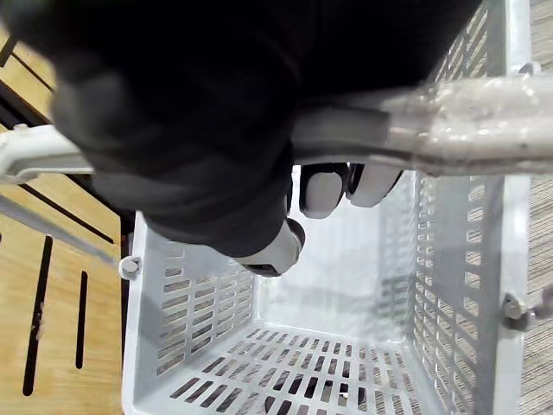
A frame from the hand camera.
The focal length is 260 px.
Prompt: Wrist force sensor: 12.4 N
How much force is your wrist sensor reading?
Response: 12.4 N

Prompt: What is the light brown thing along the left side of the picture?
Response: A slotted wooden surface

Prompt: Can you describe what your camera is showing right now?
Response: A dark robotic hand with pale fingertip pads is close to the camera, next to a pale bar that crosses the view. Behind it is an empty-looking light grey plastic basket with slotted sides and a slotted base. A light wooden surface with dark slots is on the left, and a grey textured surface is on the right.

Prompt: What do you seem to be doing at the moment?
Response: Apparently gripping a basket's handle

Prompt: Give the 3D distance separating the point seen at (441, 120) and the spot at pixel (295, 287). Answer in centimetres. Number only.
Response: 33.4

